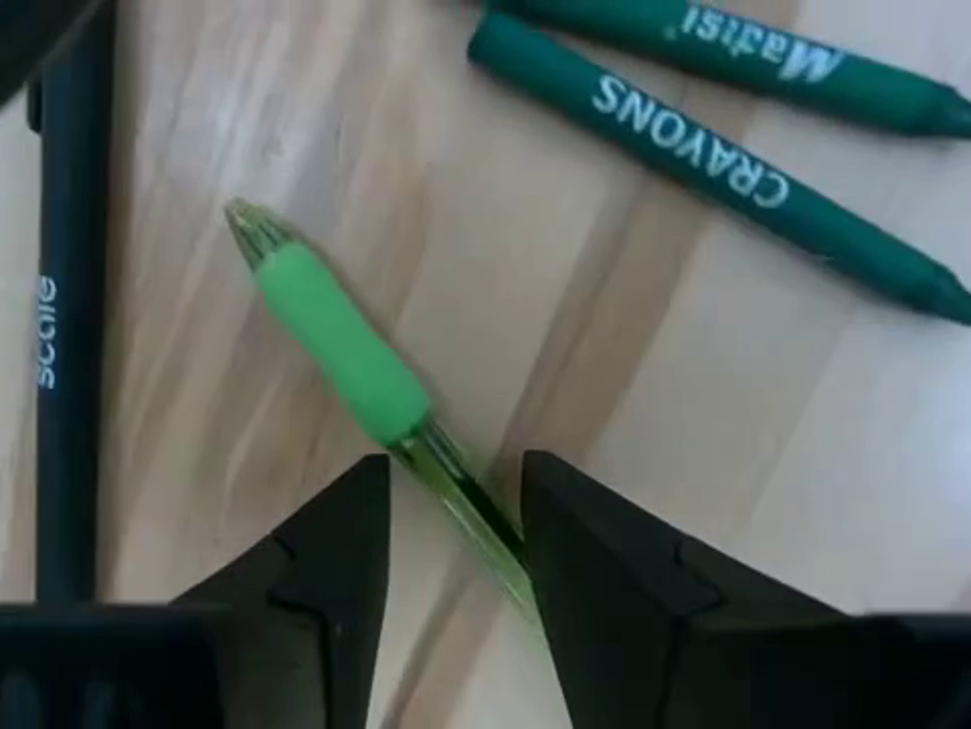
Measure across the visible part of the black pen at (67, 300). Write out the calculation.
True size: about 1.0 cm
Edges: (38, 300), (103, 302)
Size in the image = sqrt((103 - 38)^2 + (302 - 300)^2) = 65 px
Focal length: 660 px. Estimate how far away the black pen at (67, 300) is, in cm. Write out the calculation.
Distance from the camera = focal length * true size / size in the image = 660 * 1.0 / 65 = 10.2 cm
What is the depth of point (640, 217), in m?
0.106
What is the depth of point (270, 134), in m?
0.107
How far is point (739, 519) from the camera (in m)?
0.116
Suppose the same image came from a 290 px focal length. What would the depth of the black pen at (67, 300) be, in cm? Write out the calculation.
Distance from the camera = focal length * true size / size in the image = 290 * 1.0 / 65 = 4.5 cm
